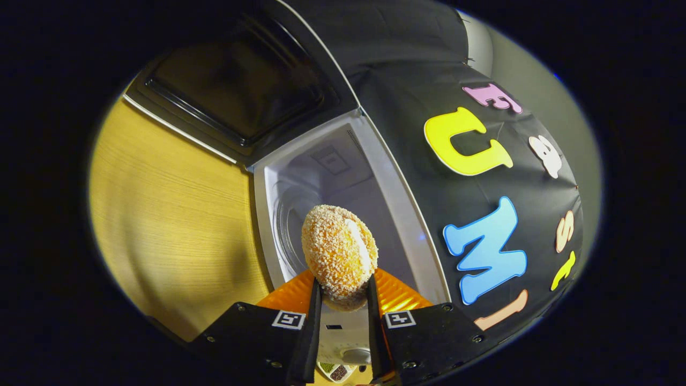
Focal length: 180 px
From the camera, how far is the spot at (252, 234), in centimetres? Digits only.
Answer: 25.6
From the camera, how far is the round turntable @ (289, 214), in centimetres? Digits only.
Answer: 29.5
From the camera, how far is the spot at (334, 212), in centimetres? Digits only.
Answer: 13.0
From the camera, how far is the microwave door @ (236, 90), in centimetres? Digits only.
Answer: 14.4
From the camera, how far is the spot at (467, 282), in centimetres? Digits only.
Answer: 35.3
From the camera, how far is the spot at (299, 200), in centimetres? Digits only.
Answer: 34.4
